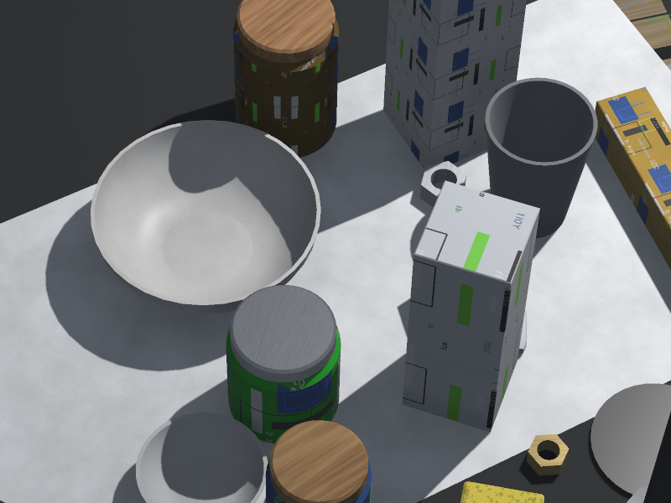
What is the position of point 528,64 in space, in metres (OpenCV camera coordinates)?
(0.156, -0.151, 1.866)

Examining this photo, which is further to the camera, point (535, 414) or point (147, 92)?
point (147, 92)

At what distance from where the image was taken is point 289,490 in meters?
1.52

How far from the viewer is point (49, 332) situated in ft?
5.61

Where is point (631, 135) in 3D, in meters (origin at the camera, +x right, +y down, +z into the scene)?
(0.228, -0.089, 1.775)

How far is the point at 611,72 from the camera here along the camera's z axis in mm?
1863

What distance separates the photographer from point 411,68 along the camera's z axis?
1741 mm

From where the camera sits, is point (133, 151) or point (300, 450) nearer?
point (300, 450)

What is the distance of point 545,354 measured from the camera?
1.70 metres

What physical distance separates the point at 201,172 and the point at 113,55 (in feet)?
0.50

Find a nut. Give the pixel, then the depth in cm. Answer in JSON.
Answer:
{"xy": [439, 176], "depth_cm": 178.9}

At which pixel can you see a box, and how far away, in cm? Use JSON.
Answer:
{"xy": [468, 304], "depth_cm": 154.6}

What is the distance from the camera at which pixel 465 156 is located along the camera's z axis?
180.6cm

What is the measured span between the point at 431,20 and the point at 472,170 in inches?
6.93

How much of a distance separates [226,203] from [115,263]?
0.366ft

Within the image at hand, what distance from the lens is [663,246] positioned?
5.743ft

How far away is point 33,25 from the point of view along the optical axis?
1882 millimetres

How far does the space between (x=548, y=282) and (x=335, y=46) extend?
240mm

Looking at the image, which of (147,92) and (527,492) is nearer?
(527,492)
